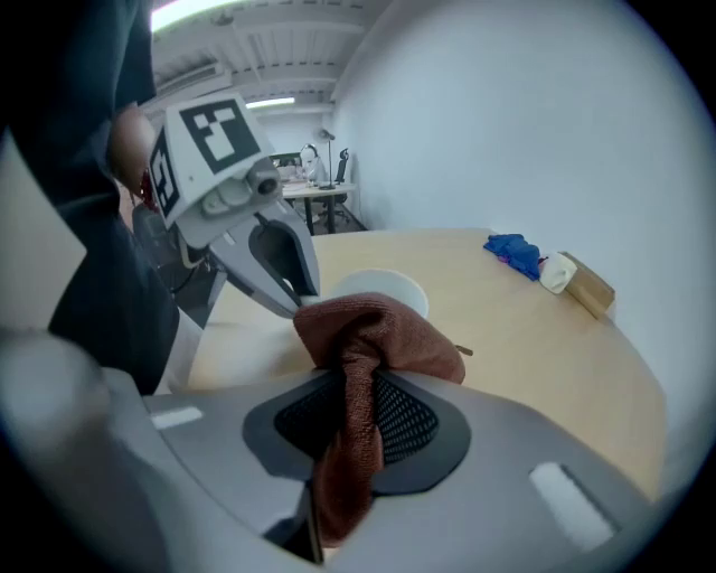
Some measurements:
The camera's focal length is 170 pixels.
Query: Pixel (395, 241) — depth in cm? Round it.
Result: 48
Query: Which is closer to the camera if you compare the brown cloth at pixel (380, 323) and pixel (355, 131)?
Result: brown cloth at pixel (380, 323)
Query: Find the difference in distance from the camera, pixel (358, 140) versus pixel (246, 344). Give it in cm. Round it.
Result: 201
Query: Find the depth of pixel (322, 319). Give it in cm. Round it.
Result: 10
